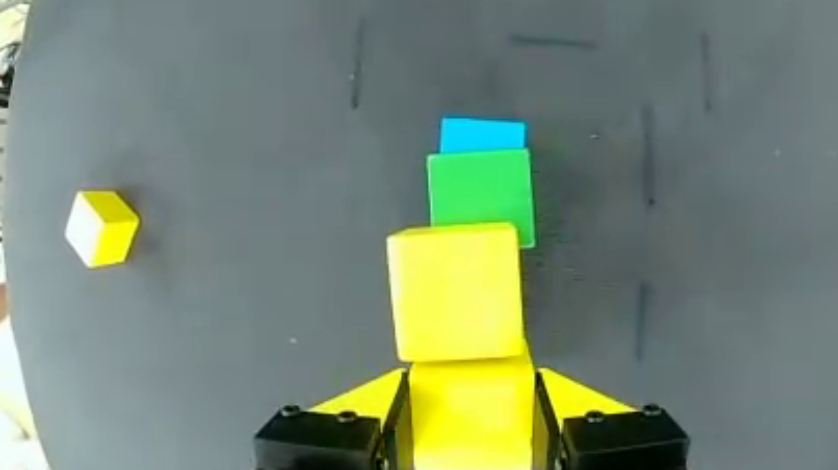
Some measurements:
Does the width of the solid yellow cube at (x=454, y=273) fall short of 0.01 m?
No
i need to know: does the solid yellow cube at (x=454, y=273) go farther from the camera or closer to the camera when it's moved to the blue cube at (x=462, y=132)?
Farther
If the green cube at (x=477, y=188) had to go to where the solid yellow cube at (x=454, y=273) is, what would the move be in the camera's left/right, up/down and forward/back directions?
0.004 m left / 0.021 m down / 0.030 m back
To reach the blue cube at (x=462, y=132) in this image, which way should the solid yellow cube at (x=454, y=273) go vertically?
Up
